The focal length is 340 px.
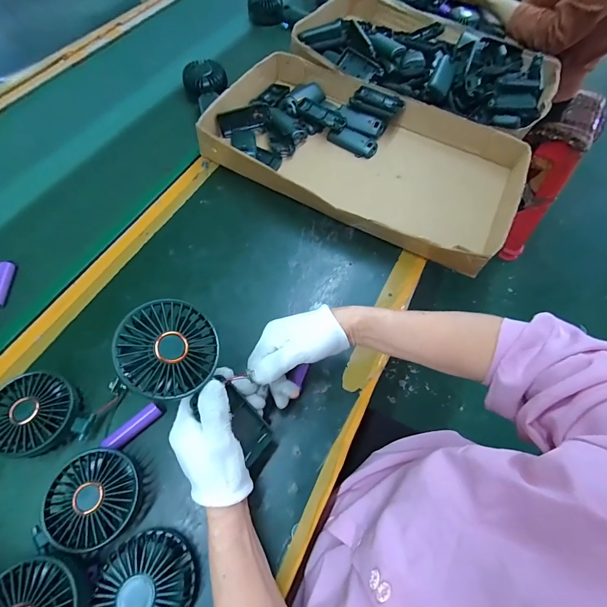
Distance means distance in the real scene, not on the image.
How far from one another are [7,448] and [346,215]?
1.614ft

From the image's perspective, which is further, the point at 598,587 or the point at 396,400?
the point at 396,400

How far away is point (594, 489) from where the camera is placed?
0.189 metres

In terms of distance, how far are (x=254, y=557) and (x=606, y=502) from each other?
0.881 feet

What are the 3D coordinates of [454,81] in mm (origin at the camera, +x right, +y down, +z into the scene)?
(295, -433, 659)

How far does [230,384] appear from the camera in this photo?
33.6 centimetres

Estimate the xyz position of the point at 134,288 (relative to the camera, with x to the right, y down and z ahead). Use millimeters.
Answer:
(-241, -21, 481)

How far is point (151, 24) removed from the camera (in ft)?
2.600

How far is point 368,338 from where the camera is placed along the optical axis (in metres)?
0.369

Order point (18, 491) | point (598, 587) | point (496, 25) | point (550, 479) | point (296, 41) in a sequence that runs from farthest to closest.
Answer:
point (496, 25)
point (296, 41)
point (18, 491)
point (550, 479)
point (598, 587)

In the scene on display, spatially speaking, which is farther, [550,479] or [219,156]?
[219,156]

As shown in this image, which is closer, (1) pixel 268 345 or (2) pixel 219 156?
(1) pixel 268 345

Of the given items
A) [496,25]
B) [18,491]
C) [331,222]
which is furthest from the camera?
[496,25]

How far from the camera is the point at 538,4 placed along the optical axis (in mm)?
817

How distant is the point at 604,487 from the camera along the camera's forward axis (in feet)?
0.613

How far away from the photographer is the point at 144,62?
2.501ft

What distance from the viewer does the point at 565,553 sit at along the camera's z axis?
186 mm

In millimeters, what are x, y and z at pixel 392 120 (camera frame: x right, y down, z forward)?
(171, -351, 649)

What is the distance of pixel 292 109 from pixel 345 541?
0.697 metres

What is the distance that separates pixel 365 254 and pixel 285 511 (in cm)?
36.7

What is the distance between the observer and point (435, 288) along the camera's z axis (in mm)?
1274

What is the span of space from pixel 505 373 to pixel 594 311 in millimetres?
1561

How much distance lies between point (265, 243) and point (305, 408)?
25.9 centimetres
